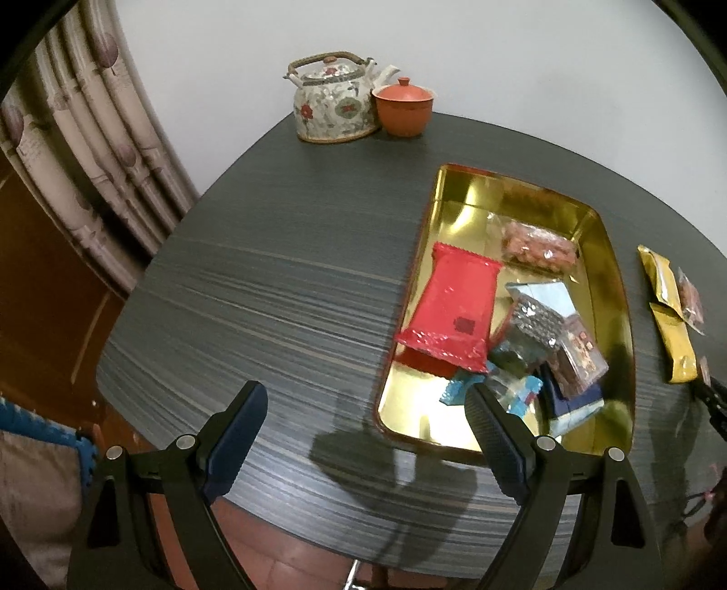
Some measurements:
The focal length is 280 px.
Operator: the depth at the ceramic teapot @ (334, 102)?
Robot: 29.8 cm
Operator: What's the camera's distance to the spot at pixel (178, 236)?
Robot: 28.2 cm
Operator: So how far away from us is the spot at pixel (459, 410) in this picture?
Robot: 17.0 cm
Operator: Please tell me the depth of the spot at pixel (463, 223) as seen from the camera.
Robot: 25.1 cm
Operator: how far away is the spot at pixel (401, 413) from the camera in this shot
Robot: 17.3 cm
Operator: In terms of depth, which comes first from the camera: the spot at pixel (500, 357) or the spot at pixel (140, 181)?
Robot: The spot at pixel (500, 357)
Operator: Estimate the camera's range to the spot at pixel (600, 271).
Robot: 18.9 cm
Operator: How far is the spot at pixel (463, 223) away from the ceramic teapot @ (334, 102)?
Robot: 23.9 cm
